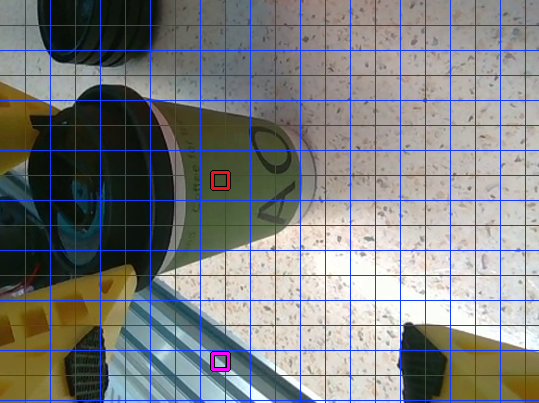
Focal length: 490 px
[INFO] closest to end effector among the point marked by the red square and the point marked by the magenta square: The point marked by the red square.
